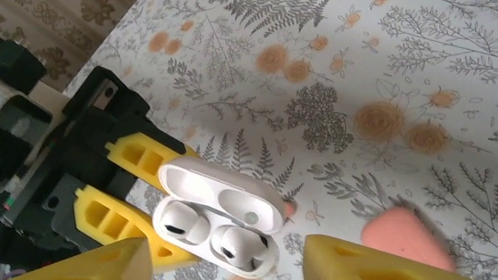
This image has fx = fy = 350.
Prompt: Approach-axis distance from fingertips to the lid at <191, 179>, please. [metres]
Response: 0.057 metres in the pointing direction.

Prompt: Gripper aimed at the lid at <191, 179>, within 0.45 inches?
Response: No.

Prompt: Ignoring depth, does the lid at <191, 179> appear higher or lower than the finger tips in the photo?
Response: The lid at <191, 179> is higher in the photo.

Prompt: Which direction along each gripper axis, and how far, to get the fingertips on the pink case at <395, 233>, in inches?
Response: Measured from the fingertips in the end effector's frame, the pink case at <395, 233> lies 4.9 inches to the right, 4.2 inches down and 4.7 inches forward.

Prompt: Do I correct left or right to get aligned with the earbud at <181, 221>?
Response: Left for the earbud at <181, 221>.

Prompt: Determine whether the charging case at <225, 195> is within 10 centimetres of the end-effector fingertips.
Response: Yes.

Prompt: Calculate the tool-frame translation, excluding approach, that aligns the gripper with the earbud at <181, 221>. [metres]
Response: The sideways and vertical offset from the gripper's axis to the earbud at <181, 221> is 0.019 metres to the left and 0.033 metres down.

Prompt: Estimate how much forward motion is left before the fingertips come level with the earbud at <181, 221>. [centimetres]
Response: Estimated 4.9 centimetres.

